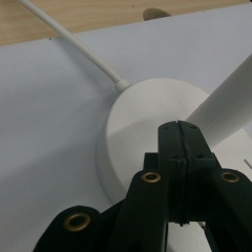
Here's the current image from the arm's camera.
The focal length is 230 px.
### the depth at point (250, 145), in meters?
0.152 m.

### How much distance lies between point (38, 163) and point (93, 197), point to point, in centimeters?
3.7 cm.

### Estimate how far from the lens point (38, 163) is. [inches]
5.4 in.

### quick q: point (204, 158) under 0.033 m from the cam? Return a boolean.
False

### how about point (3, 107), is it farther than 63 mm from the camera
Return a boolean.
True

